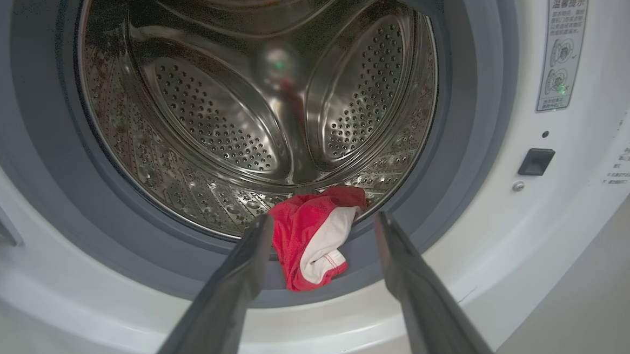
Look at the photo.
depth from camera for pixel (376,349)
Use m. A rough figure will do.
About 0.29 m.
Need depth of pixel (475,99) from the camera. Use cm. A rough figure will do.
About 17 cm.
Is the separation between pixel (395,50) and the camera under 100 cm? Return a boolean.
True
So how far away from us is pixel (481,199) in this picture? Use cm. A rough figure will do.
About 22 cm.
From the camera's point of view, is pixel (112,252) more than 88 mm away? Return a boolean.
True
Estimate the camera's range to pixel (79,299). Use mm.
About 234 mm.
